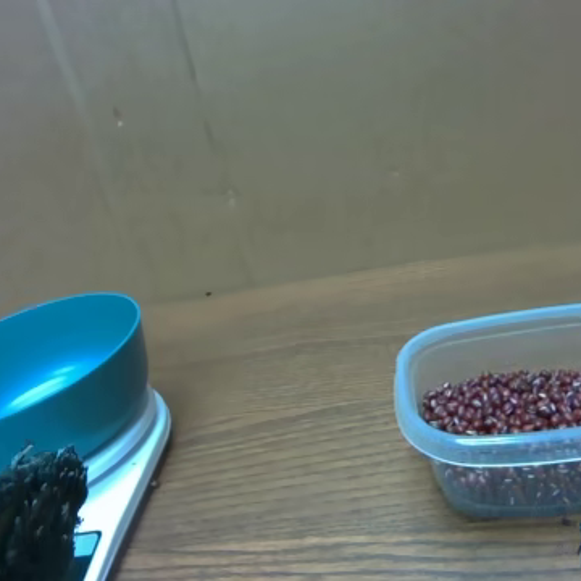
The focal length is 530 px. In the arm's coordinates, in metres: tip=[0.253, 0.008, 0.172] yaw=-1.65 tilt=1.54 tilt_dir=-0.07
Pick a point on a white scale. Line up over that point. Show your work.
White scale: at (123, 465)
Spot straight below the gripper: below the picture
Error right in the picture: about -0.184 m
Error up in the picture: about 0.193 m
Picture right, in the arm's axes = (cos(yaw), sin(yaw)) = (cos(-1.65), sin(-1.65)) = (-0.079, -0.997)
Picture up, in the arm's axes = (-sin(yaw), cos(yaw)) = (0.997, -0.079)
Move = error right * picture right + error up * picture up = -0.184 * (-0.079, -0.997) + 0.193 * (0.997, -0.079) = (0.207, 0.168) m
Target = tip + move = (0.253, 0.008) + (0.207, 0.168) = (0.460, 0.176) m
Distance to move = sqrt(0.207^2 + 0.168^2) = 0.267 m
Lined up already (within 0.02 m)? 0.267 >= 0.02, so no
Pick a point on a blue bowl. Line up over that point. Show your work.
Blue bowl: at (36, 381)
Spot straight below the gripper: below the picture
Error right in the picture: about -0.285 m
Error up in the picture: about 0.276 m
Picture right, in the arm's axes = (cos(yaw), sin(yaw)) = (cos(-1.65), sin(-1.65)) = (-0.079, -0.997)
Picture up, in the arm's axes = (-sin(yaw), cos(yaw)) = (0.997, -0.079)
Move = error right * picture right + error up * picture up = -0.285 * (-0.079, -0.997) + 0.276 * (0.997, -0.079) = (0.298, 0.262) m
Target = tip + move = (0.253, 0.008) + (0.298, 0.262) = (0.551, 0.270) m
Distance to move = sqrt(0.298^2 + 0.262^2) = 0.397 m
Lined up already (within 0.02 m)? 0.397 >= 0.02, so no
